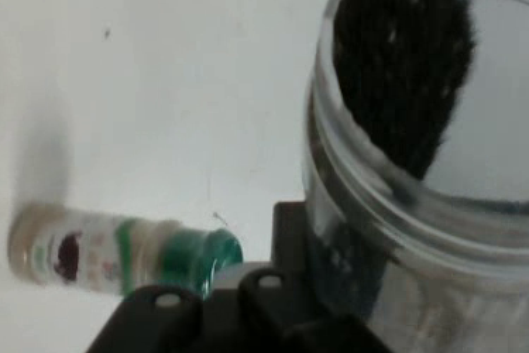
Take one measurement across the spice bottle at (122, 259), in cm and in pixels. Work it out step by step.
Real span ≈ 3.5 cm
Edges: (118, 294), (129, 216)
Apparent span = √((129 − 118)² + (294 − 216)²) = 79 px
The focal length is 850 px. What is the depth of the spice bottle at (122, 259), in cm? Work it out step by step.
Distance = focal length × real span ÷ apparent span = 850 × 3.5 ÷ 79 = 37.7 cm
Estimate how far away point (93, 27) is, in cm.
43.6
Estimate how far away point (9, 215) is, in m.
0.391
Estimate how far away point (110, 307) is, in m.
0.463
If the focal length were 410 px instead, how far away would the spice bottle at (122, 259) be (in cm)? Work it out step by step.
Distance = focal length × real span ÷ apparent span = 410 × 3.5 ÷ 79 = 18.2 cm
